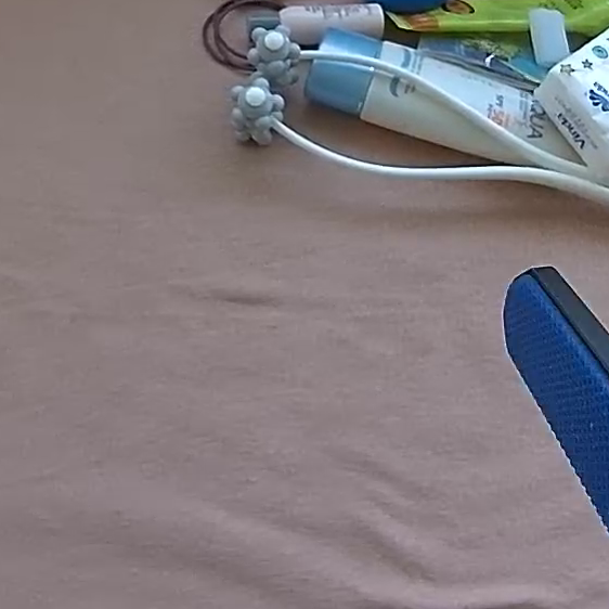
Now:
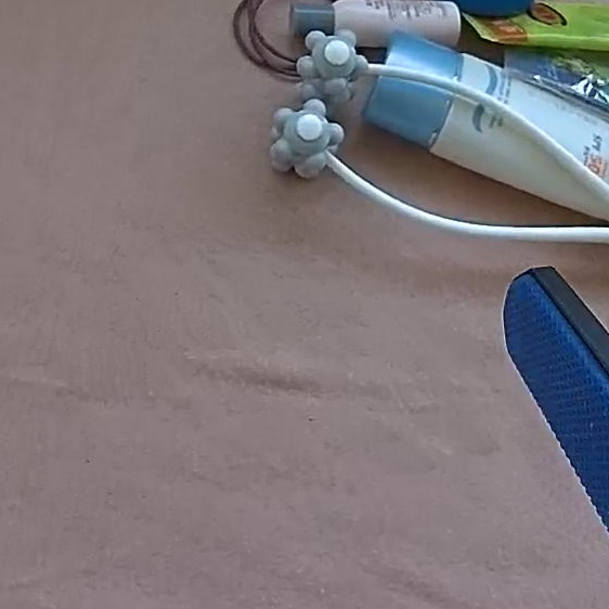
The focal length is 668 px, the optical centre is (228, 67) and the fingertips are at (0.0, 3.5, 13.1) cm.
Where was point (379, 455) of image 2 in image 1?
[331, 356]
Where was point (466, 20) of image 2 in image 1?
[388, 16]
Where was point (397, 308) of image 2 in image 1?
[339, 240]
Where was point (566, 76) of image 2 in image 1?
[473, 52]
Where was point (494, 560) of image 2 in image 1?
[439, 445]
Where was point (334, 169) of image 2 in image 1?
[280, 132]
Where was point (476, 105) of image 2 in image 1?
[392, 77]
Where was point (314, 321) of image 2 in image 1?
[272, 252]
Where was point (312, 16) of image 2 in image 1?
[262, 23]
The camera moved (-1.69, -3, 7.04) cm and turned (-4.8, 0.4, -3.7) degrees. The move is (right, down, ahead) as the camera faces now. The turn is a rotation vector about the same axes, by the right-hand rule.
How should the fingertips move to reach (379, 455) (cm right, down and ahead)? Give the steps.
Match in image 1: (331, 356)
Lens distortion: too large to triangulate
Depth ≈ 18.9 cm
Right of the camera ≈ 5.0 cm
Down from the camera ≈ 12.8 cm
Offset = (right, down, depth) - fingertips = (5.0, 12.8, 18.9) - (0.0, 3.5, 13.1) = (5.0, 9.3, 5.8) cm
If I closed now, would that point be between the fingertips? no
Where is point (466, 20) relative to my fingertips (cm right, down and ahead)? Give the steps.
Match in image 1: (388, 16)
Lens distortion: too large to triangulate
Depth ≈ 28.4 cm
Right of the camera ≈ 10.6 cm
Down from the camera ≈ -2.1 cm
Offset = (right, down, depth) - fingertips = (10.6, -2.1, 28.4) - (0.0, 3.5, 13.1) = (10.6, -5.6, 15.3) cm
If I closed now, would that point be between the fingertips? no
